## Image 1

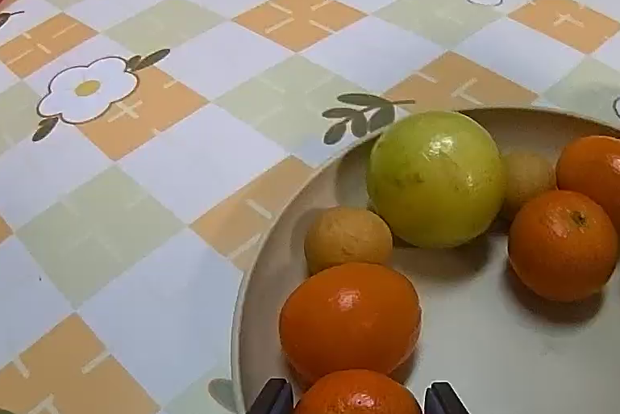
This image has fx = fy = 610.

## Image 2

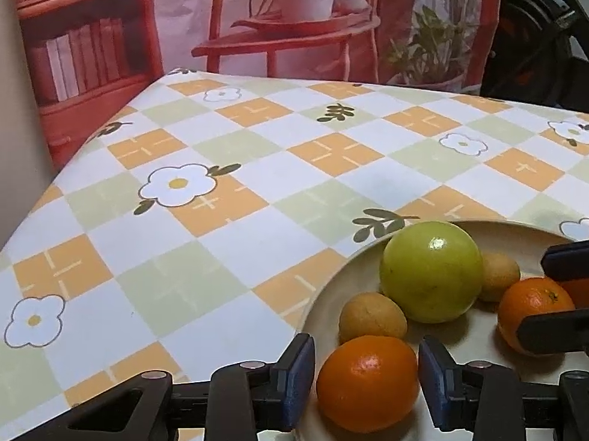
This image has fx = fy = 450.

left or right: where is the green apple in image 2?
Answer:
right
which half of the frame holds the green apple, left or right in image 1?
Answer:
right
